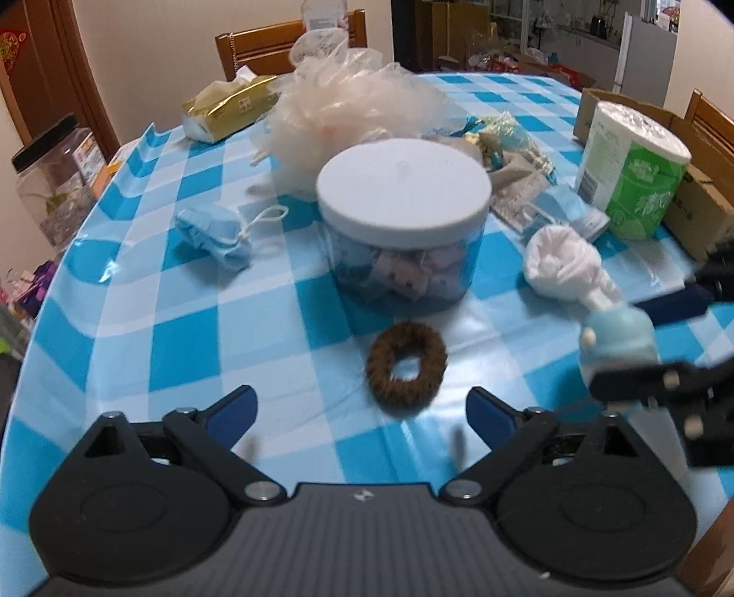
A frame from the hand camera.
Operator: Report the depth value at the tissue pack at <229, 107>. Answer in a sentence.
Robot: Measured from the camera, the tissue pack at <229, 107> is 15.3 inches away.
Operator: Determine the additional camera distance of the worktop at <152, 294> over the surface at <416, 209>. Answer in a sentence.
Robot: The distance from the camera to the worktop at <152, 294> minus the distance to the surface at <416, 209> comes out to 3.0 inches.
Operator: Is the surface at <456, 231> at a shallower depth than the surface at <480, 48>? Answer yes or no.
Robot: yes
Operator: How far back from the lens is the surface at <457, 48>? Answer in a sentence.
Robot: The camera sees the surface at <457, 48> at a depth of 113.4 inches.
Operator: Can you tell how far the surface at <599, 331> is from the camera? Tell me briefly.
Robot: The scene depth at the surface at <599, 331> is 5.3 inches.
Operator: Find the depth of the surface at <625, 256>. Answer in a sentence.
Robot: From the lens, the surface at <625, 256> is about 9.1 inches away.
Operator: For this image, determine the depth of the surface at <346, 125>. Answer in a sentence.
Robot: The surface at <346, 125> has a depth from the camera of 8.3 inches.
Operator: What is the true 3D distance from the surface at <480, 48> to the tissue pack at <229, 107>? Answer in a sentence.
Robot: A straight line from the surface at <480, 48> to the tissue pack at <229, 107> would be 150.1 inches long.
